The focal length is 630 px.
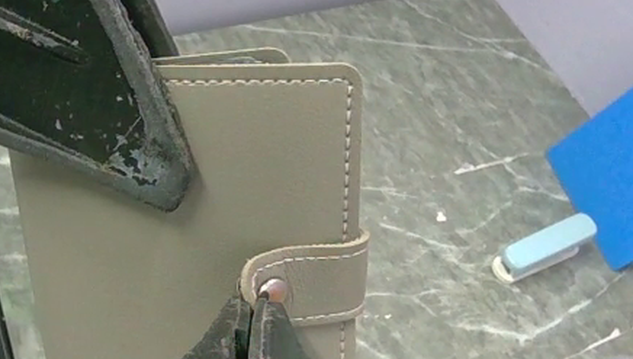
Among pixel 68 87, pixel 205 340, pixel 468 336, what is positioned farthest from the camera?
pixel 468 336

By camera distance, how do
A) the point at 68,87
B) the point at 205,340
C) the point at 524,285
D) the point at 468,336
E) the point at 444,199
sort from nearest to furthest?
1. the point at 205,340
2. the point at 68,87
3. the point at 468,336
4. the point at 524,285
5. the point at 444,199

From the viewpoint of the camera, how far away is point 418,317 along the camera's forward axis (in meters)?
0.597

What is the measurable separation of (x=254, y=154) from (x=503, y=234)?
57.8 cm

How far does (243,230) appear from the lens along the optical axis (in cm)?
14.6

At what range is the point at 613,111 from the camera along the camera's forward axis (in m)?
0.699

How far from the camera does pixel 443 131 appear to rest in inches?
29.36

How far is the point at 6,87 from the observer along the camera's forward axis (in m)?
0.133

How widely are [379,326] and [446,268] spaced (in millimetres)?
101

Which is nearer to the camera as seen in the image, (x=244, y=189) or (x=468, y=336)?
(x=244, y=189)

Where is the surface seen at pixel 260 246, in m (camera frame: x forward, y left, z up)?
(0.147, 0.013, -0.016)

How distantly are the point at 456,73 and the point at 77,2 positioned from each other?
722mm

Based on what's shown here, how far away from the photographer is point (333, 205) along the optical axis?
14.6 centimetres

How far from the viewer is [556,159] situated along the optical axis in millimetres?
739

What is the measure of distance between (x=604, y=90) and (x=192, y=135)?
75.9 cm

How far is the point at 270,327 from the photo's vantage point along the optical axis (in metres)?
0.119

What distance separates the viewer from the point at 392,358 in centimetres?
56.7

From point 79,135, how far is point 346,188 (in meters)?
0.060

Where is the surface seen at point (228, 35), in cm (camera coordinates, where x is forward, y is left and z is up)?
(77.0, 10.7, 17.1)

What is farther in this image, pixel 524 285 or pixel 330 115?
pixel 524 285

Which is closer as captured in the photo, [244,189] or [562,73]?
[244,189]

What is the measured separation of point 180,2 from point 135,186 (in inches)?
25.46

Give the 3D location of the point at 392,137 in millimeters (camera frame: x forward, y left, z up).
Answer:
(726, -85, 46)
